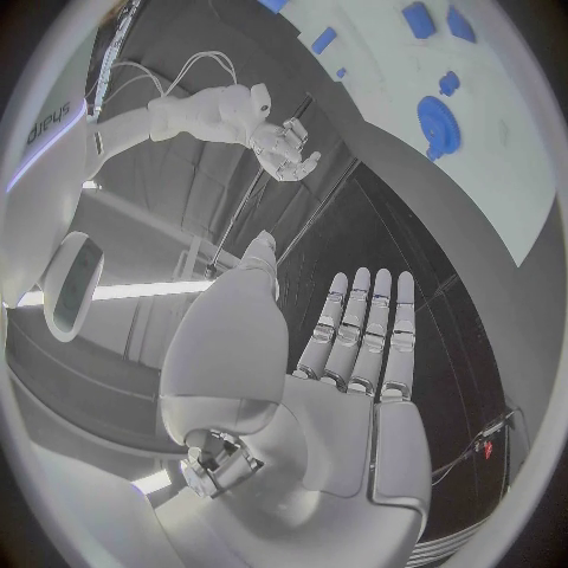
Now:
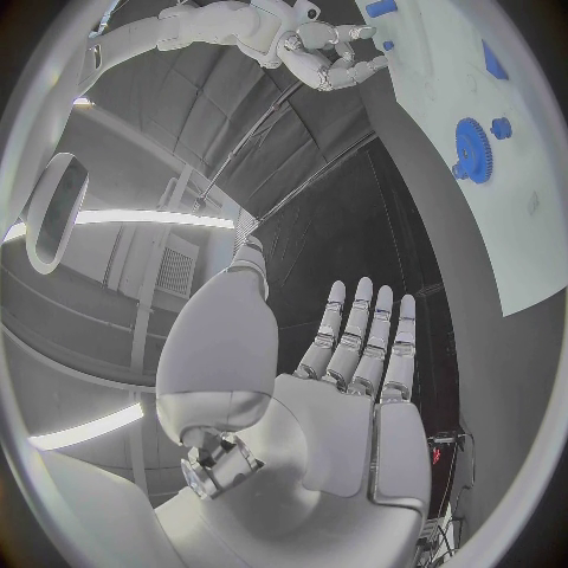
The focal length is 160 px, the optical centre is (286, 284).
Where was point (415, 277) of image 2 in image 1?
[430, 278]
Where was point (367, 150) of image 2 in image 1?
[354, 177]
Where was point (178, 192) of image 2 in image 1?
[189, 263]
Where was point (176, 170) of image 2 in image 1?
[186, 244]
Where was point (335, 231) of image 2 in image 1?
[341, 263]
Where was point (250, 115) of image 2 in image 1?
[244, 179]
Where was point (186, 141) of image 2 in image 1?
[191, 215]
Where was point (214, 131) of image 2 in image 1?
[215, 201]
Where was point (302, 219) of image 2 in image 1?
[308, 262]
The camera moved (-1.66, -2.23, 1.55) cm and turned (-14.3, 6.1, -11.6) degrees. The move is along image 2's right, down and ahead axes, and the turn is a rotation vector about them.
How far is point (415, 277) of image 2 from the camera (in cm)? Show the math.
In image 1: (430, 278)
Lens distortion: too large to triangulate
Depth by eye ≈ 70.5 cm
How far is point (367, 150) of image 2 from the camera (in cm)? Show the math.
In image 1: (354, 177)
Lens distortion: too large to triangulate
Depth by eye ≈ 87.5 cm
